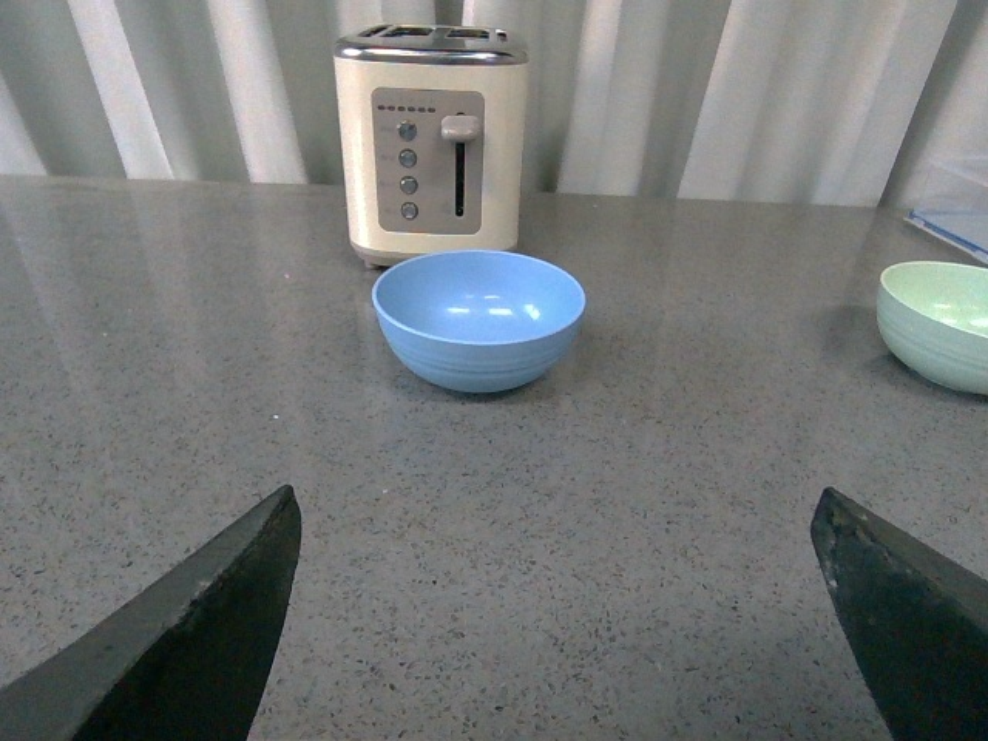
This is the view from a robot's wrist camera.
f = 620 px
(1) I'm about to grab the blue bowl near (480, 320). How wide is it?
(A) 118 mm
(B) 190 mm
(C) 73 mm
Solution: A
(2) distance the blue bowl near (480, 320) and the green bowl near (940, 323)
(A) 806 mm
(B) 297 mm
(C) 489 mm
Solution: B
